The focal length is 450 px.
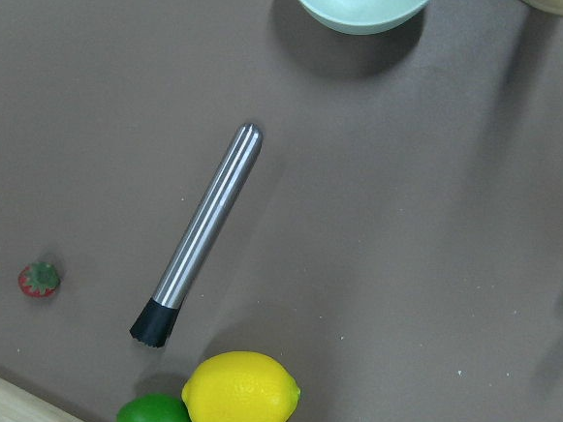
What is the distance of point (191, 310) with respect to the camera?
1.299 feet

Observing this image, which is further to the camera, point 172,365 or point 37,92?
point 37,92

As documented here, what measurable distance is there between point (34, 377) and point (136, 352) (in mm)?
103

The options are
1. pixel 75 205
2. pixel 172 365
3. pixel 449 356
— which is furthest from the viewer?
pixel 75 205

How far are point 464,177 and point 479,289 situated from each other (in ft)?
0.306

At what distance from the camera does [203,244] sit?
1.256ft

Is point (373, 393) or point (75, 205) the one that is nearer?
point (373, 393)

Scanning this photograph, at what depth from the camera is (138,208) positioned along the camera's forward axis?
411 millimetres

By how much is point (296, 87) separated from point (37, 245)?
0.283m

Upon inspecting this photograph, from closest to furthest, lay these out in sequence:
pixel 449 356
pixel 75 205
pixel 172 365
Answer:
1. pixel 449 356
2. pixel 172 365
3. pixel 75 205

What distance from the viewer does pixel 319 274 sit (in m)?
0.384

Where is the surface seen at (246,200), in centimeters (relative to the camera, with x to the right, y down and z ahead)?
(-3.1, -0.9, 39.8)

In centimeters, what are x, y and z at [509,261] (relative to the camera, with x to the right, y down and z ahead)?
(18.5, 4.1, 36.3)

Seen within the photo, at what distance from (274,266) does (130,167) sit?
0.534 ft

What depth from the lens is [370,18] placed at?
15.34 inches

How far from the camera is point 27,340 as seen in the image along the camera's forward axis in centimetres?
41.5

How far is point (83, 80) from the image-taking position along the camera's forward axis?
43.0 cm

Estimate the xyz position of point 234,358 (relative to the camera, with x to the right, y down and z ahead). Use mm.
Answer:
(-36, 115, 348)

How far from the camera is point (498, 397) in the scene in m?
0.356

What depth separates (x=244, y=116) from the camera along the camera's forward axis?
0.405m

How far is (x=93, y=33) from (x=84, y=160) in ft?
0.407

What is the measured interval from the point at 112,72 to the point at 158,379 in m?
0.288

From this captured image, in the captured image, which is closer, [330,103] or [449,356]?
[449,356]
